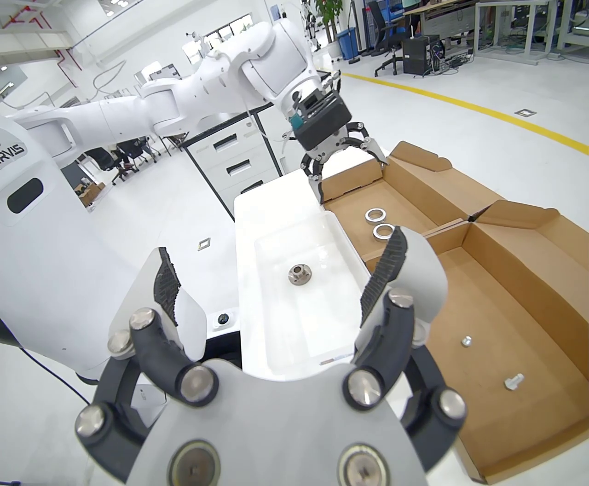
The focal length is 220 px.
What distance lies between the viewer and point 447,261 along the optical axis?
42.3 centimetres

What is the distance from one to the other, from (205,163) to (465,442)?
1.21 m

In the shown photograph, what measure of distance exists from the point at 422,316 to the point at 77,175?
20.345 ft

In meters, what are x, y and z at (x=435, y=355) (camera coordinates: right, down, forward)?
(0.239, 0.186, 0.329)

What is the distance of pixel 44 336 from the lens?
32.4 cm

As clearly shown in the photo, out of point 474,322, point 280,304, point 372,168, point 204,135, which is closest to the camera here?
point 474,322

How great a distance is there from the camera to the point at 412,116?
223.8 cm

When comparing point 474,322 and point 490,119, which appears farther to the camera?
point 490,119

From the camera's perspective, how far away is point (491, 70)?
2271 millimetres

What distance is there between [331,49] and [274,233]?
6223 mm

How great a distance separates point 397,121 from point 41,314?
2.85 metres

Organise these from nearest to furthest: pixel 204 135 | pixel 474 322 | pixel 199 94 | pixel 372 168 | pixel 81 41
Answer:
1. pixel 474 322
2. pixel 199 94
3. pixel 372 168
4. pixel 204 135
5. pixel 81 41

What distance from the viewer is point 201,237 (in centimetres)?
205.3

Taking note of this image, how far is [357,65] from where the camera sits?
4249mm

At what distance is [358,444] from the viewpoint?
0.154 ft

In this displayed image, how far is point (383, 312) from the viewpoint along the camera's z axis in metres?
0.07

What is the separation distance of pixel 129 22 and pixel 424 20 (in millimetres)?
5854

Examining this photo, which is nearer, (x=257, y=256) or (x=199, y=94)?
(x=199, y=94)

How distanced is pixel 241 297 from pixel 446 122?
8.043ft

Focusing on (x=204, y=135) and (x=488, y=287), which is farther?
(x=204, y=135)

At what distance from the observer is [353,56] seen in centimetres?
455.4

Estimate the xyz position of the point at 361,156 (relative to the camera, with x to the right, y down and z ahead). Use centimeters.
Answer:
(28.9, -29.0, 79.8)

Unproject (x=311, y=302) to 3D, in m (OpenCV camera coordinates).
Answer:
(0.060, 0.143, 0.471)
